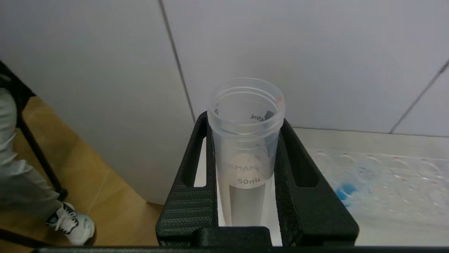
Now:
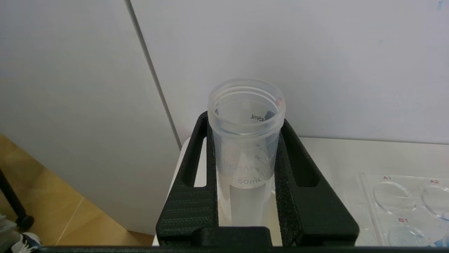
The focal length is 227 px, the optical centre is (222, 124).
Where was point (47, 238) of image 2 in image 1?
[79, 207]
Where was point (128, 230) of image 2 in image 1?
[147, 202]
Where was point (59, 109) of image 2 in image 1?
[112, 104]
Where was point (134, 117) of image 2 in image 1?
[167, 110]
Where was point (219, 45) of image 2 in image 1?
[230, 68]
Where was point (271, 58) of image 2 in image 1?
[262, 76]
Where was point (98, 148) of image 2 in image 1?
[135, 132]
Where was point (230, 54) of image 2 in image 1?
[236, 73]
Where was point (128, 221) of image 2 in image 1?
[149, 193]
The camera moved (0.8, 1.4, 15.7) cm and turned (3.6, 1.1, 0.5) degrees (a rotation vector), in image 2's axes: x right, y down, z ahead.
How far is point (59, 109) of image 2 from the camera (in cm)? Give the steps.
In image 1: (112, 104)
Lens distortion: small
Corrected for the turn = (112, 104) rotated by (-3.6, -1.1, -0.5) degrees = (107, 119)
Shift in x = 107 − 59 = 48 px
Pixels from centre = 107 − 222 = -115 px
Depth = (focal length × move right − pixels from centre × move ahead) / shift = (227 × 0.8 − (-115) × 15.7) / 48 = (181.6 − (-1805.5)) / 48 = 1987.1 / 48 = 41.4 cm
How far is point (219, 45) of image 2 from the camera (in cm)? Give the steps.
In image 1: (230, 68)
Lens distortion: small
Corrected for the turn = (230, 68) rotated by (-3.6, -1.1, -0.5) degrees = (225, 83)
Shift in y = 83 − 45 = 38 px
Pixels from centre = 83 − 124 = -41 px
Depth = (focal length × move down − pixels from centre × move ahead) / shift = (227 × 1.4 − (-41) × 15.7) / 38 = (317.8 − (-643.7)) / 38 = 961.5 / 38 = 25.3 cm
